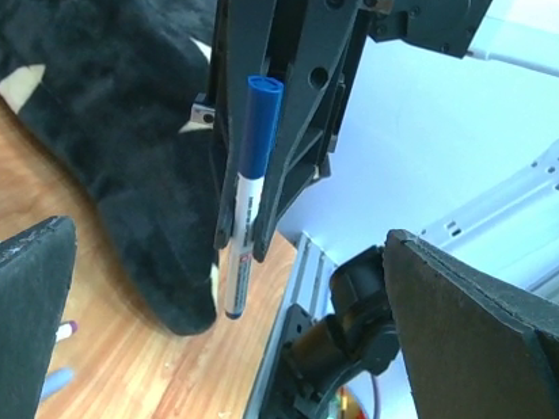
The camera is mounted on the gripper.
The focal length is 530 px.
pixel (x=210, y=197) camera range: 43.0 cm
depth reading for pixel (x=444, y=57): 72.3 cm
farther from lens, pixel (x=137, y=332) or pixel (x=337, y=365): pixel (x=337, y=365)
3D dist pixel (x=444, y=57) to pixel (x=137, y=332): 54.2 cm
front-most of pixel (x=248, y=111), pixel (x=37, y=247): pixel (x=37, y=247)
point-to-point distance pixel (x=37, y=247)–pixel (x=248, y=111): 8.7 cm
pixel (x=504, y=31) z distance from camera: 34.1 cm
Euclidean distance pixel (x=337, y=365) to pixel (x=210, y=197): 20.7 cm
